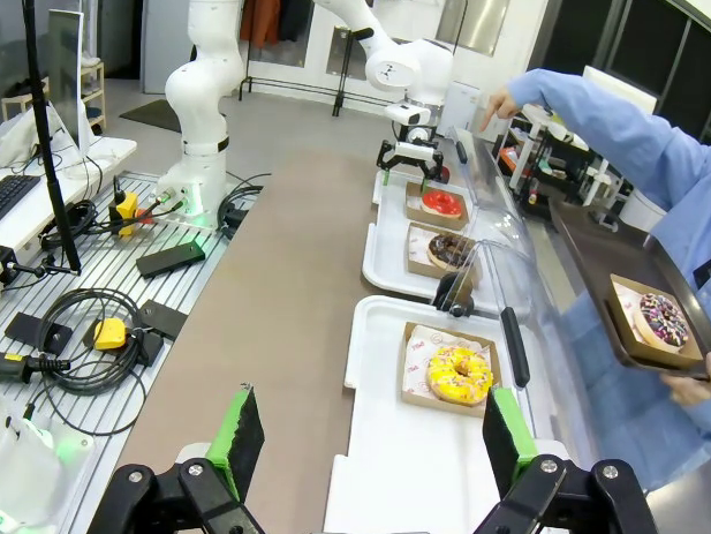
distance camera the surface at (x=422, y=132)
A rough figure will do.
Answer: ~0.8m.
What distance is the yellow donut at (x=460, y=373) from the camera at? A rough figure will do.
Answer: ~0.6m.
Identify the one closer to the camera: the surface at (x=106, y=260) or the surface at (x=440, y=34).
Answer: The surface at (x=106, y=260).
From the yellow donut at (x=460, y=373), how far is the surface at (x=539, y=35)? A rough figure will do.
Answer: ~4.1m.
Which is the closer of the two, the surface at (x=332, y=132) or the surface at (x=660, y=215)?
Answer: The surface at (x=660, y=215).
